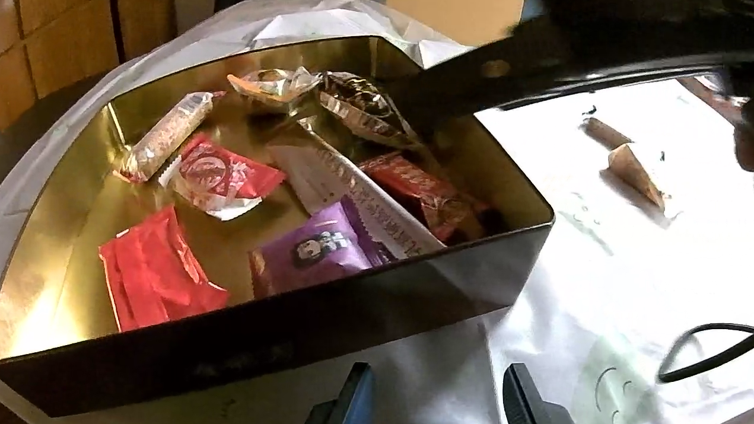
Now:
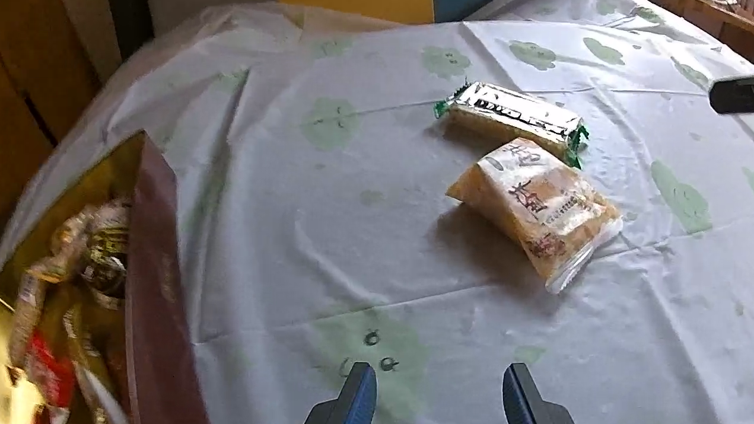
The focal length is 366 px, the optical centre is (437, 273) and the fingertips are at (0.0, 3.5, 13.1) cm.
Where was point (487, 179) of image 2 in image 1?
[632, 153]
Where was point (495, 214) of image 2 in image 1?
[633, 174]
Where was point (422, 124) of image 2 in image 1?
[571, 122]
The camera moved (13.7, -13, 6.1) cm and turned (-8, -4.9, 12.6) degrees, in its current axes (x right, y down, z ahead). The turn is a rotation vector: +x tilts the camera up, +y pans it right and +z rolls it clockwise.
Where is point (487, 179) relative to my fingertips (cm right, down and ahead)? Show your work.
In image 1: (632, 153)
Lens distortion: too large to triangulate
Estimated depth ≈ 18.1 cm
Right of the camera ≈ 2.5 cm
Down from the camera ≈ -4.8 cm
From the fingertips = (right, down, depth) − fingertips = (2.5, -4.8, 18.1) − (0.0, 3.5, 13.1) = (2.5, -8.3, 5.0) cm
Would closing now pinch that exact spot? no
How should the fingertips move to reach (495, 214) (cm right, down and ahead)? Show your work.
In image 1: (633, 174)
Lens distortion: too large to triangulate
Estimated depth ≈ 18.2 cm
Right of the camera = (x − centre x) × depth ÷ focal length = (495 − 437) × 18.2 ÷ 366 = 2.9 cm
Down from the camera = (y − centre y) × depth ÷ focal length = (214 − 273) × 18.2 ÷ 366 = -2.9 cm
From the fingertips = (right, down, depth) − fingertips = (2.9, -2.9, 18.2) − (0.0, 3.5, 13.1) = (2.9, -6.4, 5.1) cm
Would closing now pinch that exact spot? no
